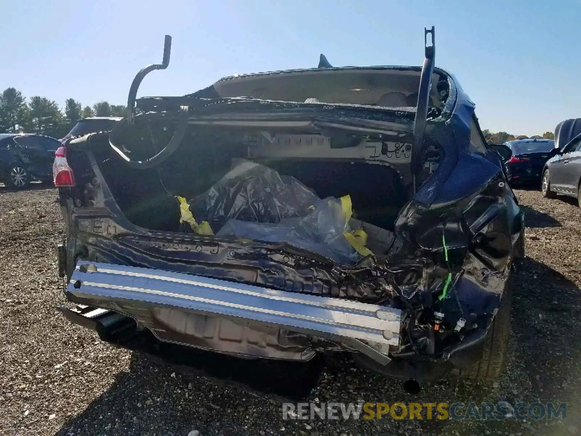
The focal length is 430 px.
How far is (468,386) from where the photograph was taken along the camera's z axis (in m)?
2.49

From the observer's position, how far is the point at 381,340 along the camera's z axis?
5.66 ft

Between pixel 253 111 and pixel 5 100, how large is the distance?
64887 mm

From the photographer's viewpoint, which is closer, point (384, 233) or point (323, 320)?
point (323, 320)

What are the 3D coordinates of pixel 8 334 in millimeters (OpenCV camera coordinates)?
(-2008, 826, 3068)

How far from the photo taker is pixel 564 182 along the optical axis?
27.8ft

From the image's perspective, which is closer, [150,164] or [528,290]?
[150,164]

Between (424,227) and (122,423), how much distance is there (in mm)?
1746

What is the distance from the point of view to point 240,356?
2.09 m

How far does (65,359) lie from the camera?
274 centimetres

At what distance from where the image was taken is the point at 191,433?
208 cm

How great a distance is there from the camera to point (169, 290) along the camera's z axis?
6.38 ft

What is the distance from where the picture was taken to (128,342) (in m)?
2.38

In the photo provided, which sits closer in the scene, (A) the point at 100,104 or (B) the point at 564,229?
(B) the point at 564,229

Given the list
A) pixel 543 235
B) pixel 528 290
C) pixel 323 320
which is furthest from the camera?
pixel 543 235

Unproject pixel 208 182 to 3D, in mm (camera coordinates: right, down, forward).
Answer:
(-578, -251, 3055)

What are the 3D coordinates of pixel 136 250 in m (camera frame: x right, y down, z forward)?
(-0.78, 0.16, 2.19)

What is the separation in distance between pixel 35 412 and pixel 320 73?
2.84m

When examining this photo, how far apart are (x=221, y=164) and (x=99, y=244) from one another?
3.43ft

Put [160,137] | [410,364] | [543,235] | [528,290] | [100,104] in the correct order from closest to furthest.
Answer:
[410,364] → [160,137] → [528,290] → [543,235] → [100,104]

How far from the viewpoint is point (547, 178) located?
9633mm

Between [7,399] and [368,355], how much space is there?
78.2 inches

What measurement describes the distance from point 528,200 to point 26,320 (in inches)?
379
